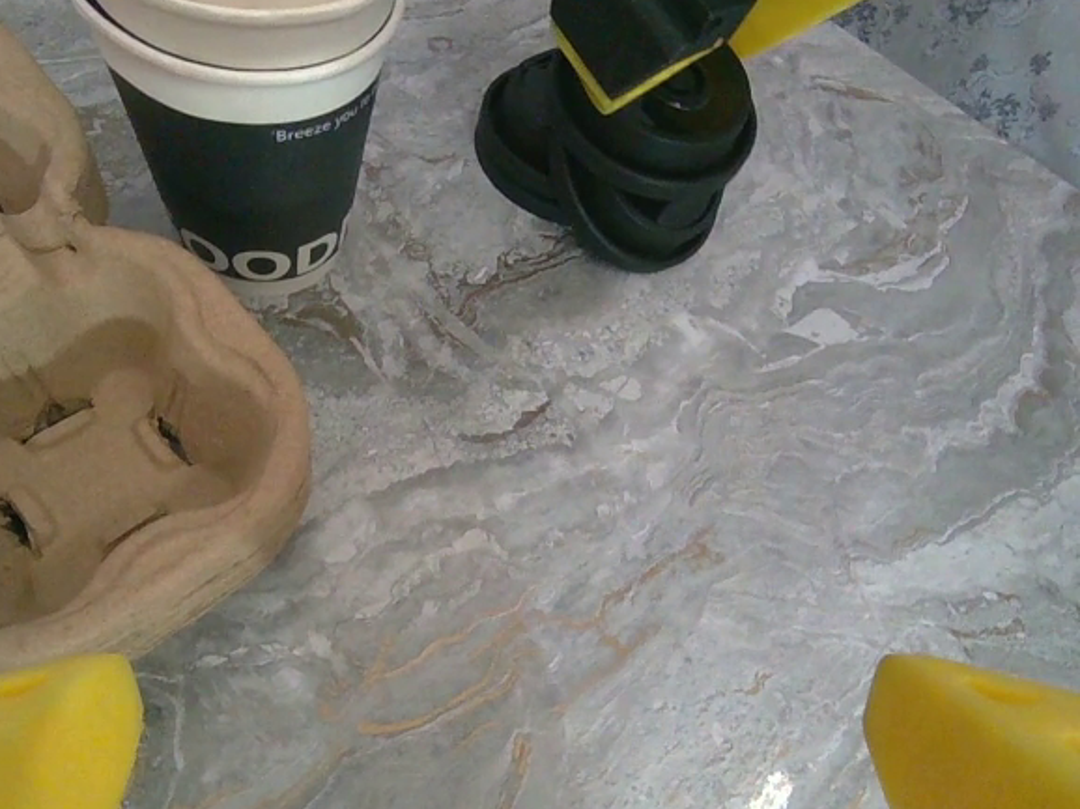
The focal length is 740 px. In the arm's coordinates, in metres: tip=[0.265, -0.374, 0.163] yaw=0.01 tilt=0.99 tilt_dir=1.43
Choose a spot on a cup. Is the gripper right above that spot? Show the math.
Cup: pixel (281, 32)
Going straight down, the gripper lands at: (398, 781)
Gap right in the picture ≈ -0.050 m
Gap up in the picture ≈ 0.155 m
Picture right, in the arm's axes = (cos(yaw), sin(yaw)) = (cos(0.01), sin(0.01)) = (1.000, 0.010)
Picture up, in the arm's axes = (-sin(yaw), cos(yaw)) = (-0.010, 1.000)
Move = gap right * picture right + gap up * picture up = -0.050 * (1.000, 0.010) + 0.155 * (-0.010, 1.000) = (-0.052, 0.154) m
Target = tip + move = (0.265, -0.374) + (-0.052, 0.154) = (0.213, -0.220) m
Length of the move = sqrt((-0.052)^2 + 0.154^2) = 0.163 m
Lined up (within 0.02 m)? 0.163 >= 0.02, so no
